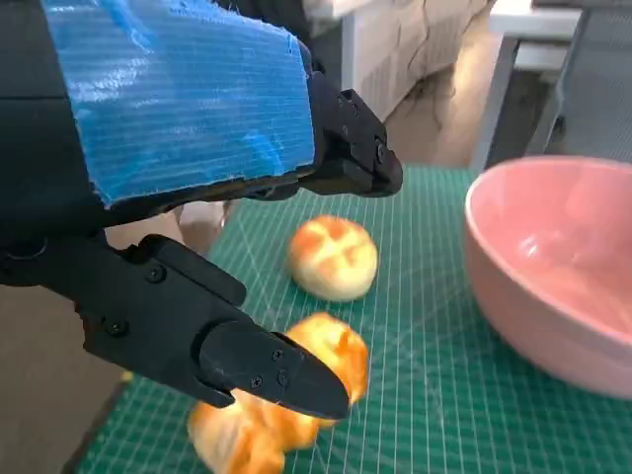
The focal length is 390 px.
I'd like the distance from the camera to the pink bowl at (558, 268).
A: 196 mm B: 323 mm C: 531 mm D: 119 mm
B
I need to know which is nearer the camera, the spot at (563, 277) or the spot at (140, 299).
A: the spot at (140, 299) B: the spot at (563, 277)
A
the depth at the spot at (434, 240)?
A: 246 mm B: 603 mm C: 944 mm D: 385 mm
D
What is the depth value of the spot at (517, 54)?
A: 2246 mm B: 4641 mm C: 1087 mm
C
From this vantage point, how far off is the spot at (382, 274)?
A: 348 mm B: 553 mm
A
